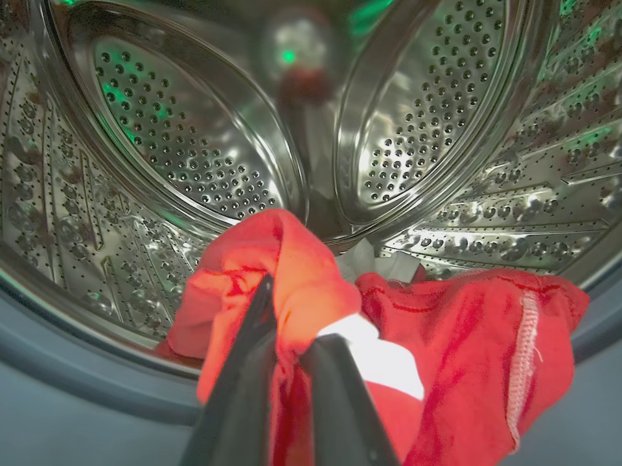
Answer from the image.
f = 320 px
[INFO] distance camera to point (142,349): 17 cm
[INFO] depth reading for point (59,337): 14 cm
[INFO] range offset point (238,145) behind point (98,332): 22 cm
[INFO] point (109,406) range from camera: 14 cm
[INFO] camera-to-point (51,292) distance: 15 cm
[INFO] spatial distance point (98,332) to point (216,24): 29 cm
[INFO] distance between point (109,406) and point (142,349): 3 cm
